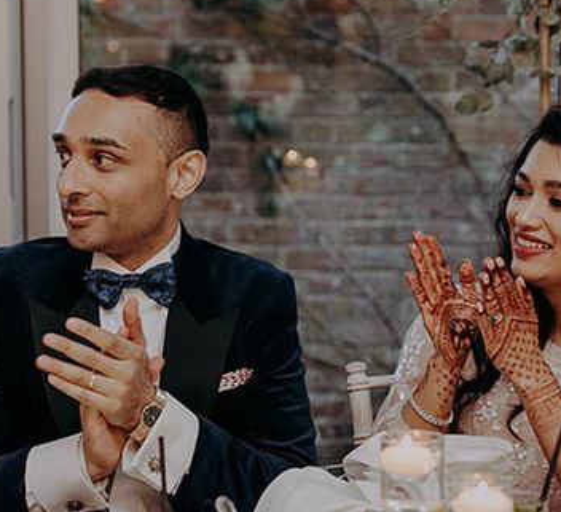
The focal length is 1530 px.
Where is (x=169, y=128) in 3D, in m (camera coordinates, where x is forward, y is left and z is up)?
(2.36, 0.17, 0.20)

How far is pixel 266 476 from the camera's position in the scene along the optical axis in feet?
7.52

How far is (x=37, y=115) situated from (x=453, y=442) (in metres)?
1.46

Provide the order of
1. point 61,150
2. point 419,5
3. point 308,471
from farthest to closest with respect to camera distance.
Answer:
point 419,5 → point 61,150 → point 308,471

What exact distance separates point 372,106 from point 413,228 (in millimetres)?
269

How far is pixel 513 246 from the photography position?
246 cm

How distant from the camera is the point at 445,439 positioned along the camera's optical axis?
2051mm

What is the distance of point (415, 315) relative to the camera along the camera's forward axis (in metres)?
3.23

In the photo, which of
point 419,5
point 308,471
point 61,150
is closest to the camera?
point 308,471

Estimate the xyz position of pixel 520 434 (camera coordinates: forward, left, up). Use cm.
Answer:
(245, -38, -29)

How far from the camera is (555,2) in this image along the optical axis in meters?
2.82

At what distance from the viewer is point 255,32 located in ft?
10.4

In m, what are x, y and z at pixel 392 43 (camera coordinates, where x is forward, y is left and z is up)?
(3.16, -0.23, 0.44)

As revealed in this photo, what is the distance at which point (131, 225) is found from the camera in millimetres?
2337

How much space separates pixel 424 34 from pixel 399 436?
1.76 m

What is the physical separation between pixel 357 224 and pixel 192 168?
86 centimetres

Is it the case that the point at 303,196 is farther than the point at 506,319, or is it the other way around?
the point at 303,196

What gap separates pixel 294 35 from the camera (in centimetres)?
316

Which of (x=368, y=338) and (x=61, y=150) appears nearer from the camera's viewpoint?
(x=61, y=150)

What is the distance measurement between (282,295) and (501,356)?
361 mm

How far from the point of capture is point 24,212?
3185 mm

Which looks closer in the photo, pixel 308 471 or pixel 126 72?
pixel 308 471

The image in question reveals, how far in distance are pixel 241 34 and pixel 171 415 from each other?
1.18 metres
